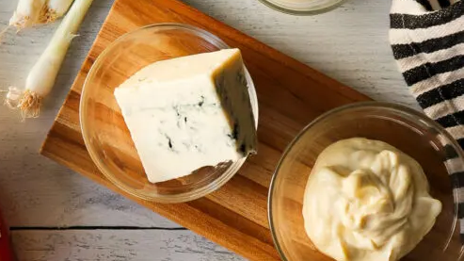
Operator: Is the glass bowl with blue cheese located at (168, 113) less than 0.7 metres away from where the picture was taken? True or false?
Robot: true
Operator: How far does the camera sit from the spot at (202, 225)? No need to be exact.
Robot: around 0.56 metres
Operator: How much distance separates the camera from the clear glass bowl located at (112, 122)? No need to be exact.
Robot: around 0.55 metres
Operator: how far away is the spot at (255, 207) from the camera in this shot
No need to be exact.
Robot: around 0.55 metres
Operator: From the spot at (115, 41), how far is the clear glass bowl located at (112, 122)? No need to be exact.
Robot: around 0.04 metres
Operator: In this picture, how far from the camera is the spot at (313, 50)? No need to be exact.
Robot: around 0.56 metres
